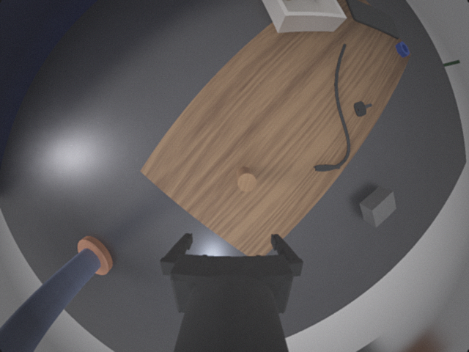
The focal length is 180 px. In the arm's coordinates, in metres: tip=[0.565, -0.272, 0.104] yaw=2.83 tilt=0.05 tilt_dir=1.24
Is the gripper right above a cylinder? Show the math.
Cylinder: at (245, 179)
Spot straight below the gripper: (232, 201)
Gap right in the picture ≈ 0.016 m
Gap up in the picture ≈ 0.046 m
Picture right, in the arm's axes = (cos(yaw), sin(yaw)) = (cos(2.83), sin(2.83)) = (-0.952, 0.307)
Picture up, in the arm's axes = (-sin(yaw), cos(yaw)) = (-0.307, -0.952)
Move = gap right × picture right + gap up × picture up = 0.016 × (-0.952, 0.307) + 0.046 × (-0.307, -0.952) = (-0.029, -0.039) m
New position = tip + move = (0.565, -0.272) + (-0.029, -0.039) = (0.536, -0.311) m
Length of the move = √((-0.029)² + (-0.039)²) = 0.049 m
Lined up (within 0.02 m)? 0.049 ≥ 0.02, so no
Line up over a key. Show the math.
Key: at (360, 108)
Spot straight below the gripper: (232, 201)
Gap right in the picture ≈ 0.213 m
Gap up in the picture ≈ 0.156 m
Picture right, in the arm's axes = (cos(yaw), sin(yaw)) = (cos(2.83), sin(2.83)) = (-0.952, 0.307)
Picture up, in the arm's axes = (-sin(yaw), cos(yaw)) = (-0.307, -0.952)
Move = gap right × picture right + gap up × picture up = 0.213 × (-0.952, 0.307) + 0.156 × (-0.307, -0.952) = (-0.251, -0.083) m
New position = tip + move = (0.565, -0.272) + (-0.251, -0.083) = (0.314, -0.355) m
Length of the move = √((-0.251)² + (-0.083)²) = 0.264 m
Lined up before moving (within 0.02 m)? 0.264 ≥ 0.02, so no
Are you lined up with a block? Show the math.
Block: at (378, 206)
Spot straight below the gripper: (232, 201)
Gap right in the picture ≈ 0.245 m
Gap up in the picture ≈ -0.003 m
Picture right, in the arm's axes = (cos(yaw), sin(yaw)) = (cos(2.83), sin(2.83)) = (-0.952, 0.307)
Picture up, in the arm's axes = (-sin(yaw), cos(yaw)) = (-0.307, -0.952)
Move = gap right × picture right + gap up × picture up = 0.245 × (-0.952, 0.307) + (-0.003) × (-0.307, -0.952) = (-0.232, 0.078) m
New position = tip + move = (0.565, -0.272) + (-0.232, 0.078) = (0.333, -0.194) m
Length of the move = √((-0.232)² + 0.078²) = 0.245 m
Lined up (within 0.02 m)? 0.245 ≥ 0.02, so no
